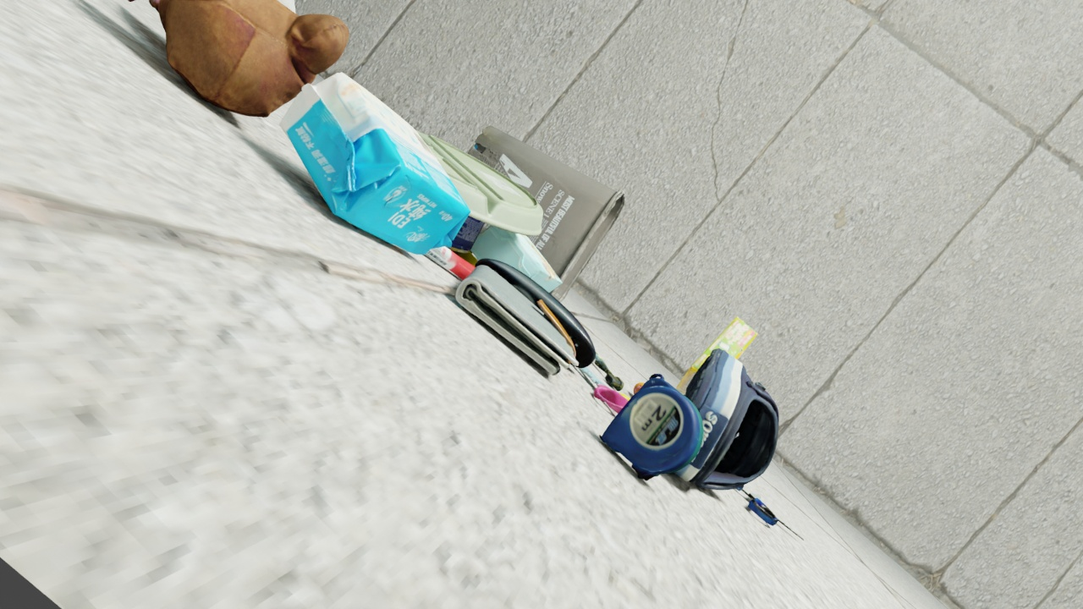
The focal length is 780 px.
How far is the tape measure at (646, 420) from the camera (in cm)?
48.5
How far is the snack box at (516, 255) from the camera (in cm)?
89.9
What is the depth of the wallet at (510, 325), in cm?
61.0
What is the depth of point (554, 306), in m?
0.69
